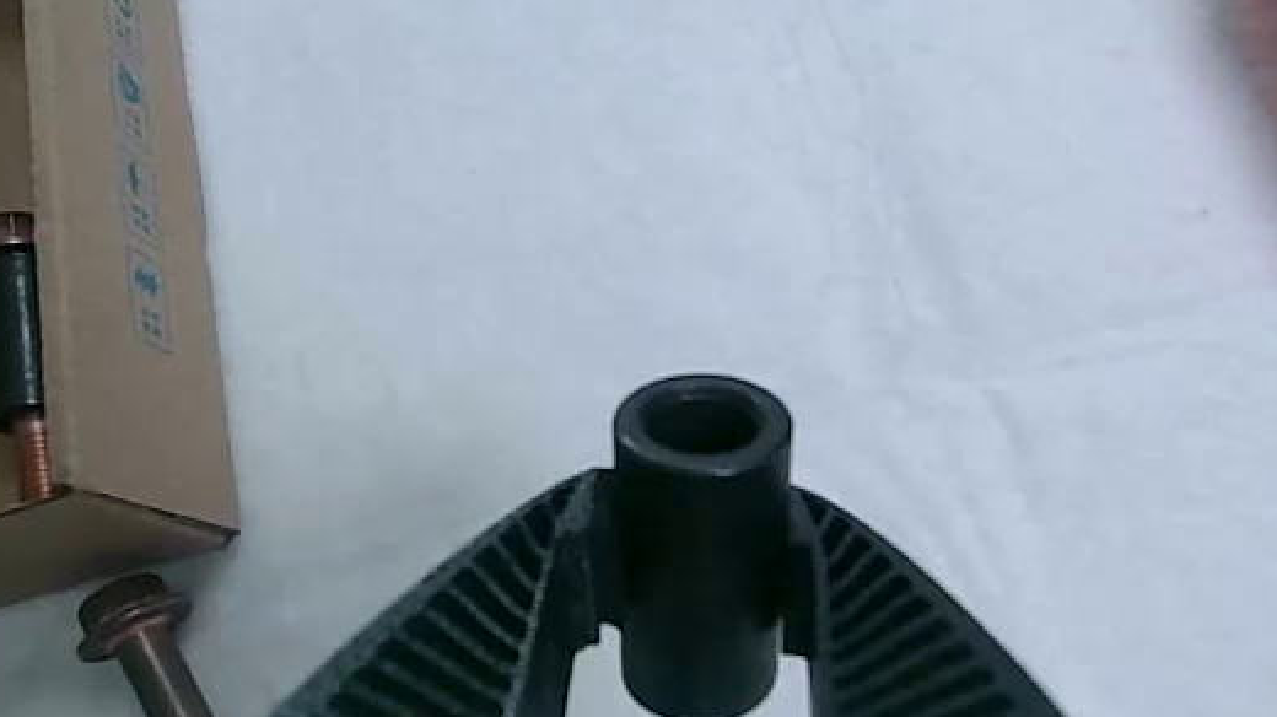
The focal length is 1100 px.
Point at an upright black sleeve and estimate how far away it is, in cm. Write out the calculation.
Location: (703, 543)
Opposite edges: (620, 547), (792, 553)
Span in pixels = √((792 − 620)² + (553 − 547)²) = 172 px
Real span ≈ 2.0 cm
Depth = focal length × real span ÷ span in pixels = 1100 × 2.0 ÷ 172 = 12.8 cm
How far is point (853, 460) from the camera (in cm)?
21.5
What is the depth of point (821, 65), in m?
0.241
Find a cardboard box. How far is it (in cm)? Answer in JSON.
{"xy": [79, 205], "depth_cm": 19.8}
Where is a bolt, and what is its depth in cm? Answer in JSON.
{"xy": [155, 683], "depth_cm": 20.7}
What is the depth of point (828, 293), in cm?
22.5
